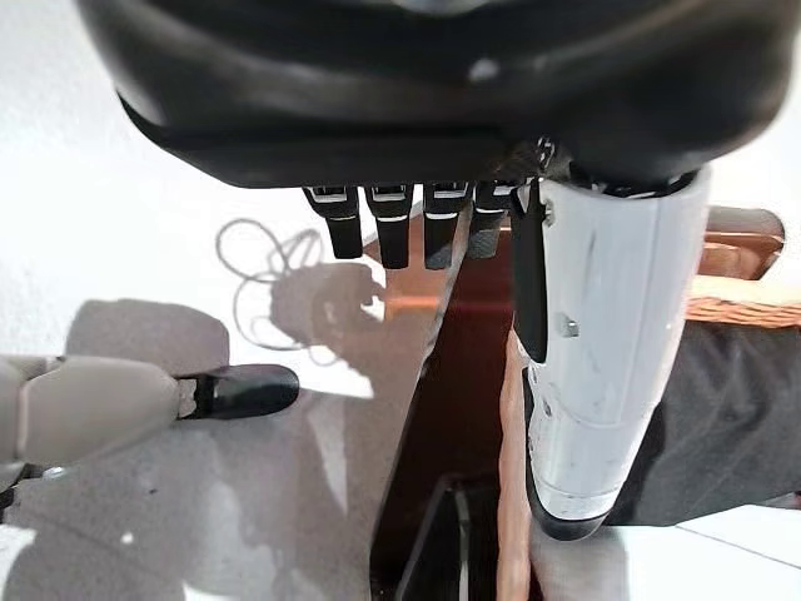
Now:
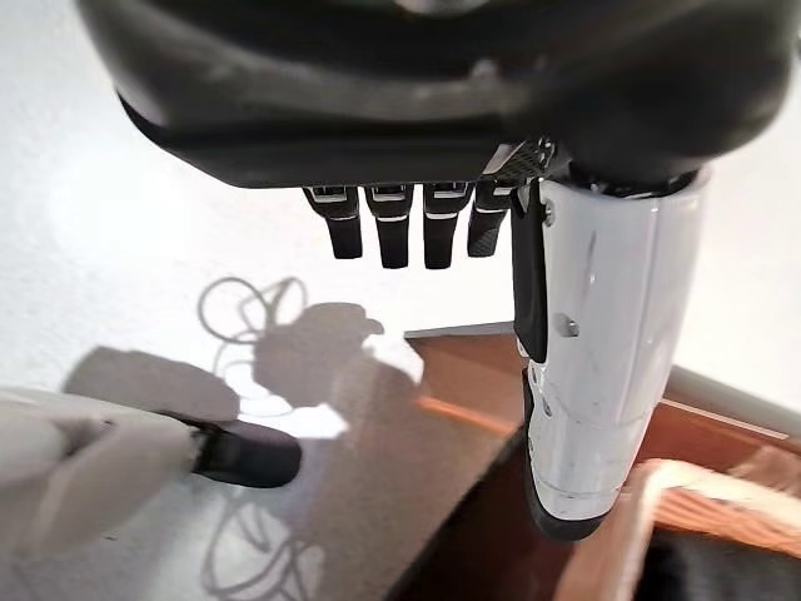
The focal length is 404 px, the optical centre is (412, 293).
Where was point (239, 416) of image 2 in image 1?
[226, 361]
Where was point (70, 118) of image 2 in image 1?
out of view
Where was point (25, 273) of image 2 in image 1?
out of view
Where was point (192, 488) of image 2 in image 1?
[206, 433]
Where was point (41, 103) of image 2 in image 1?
out of view
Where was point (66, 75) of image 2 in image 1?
out of view
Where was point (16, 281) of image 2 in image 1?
out of view
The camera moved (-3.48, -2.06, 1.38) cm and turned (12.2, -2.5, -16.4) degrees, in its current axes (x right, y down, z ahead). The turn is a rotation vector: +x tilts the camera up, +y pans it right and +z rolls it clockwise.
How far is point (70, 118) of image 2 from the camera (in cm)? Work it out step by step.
In image 1: out of view, so can't triangulate
Estimated depth ≈ 49.2 cm
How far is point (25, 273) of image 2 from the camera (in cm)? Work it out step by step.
In image 1: out of view, so can't triangulate
Estimated depth ≈ 43.6 cm
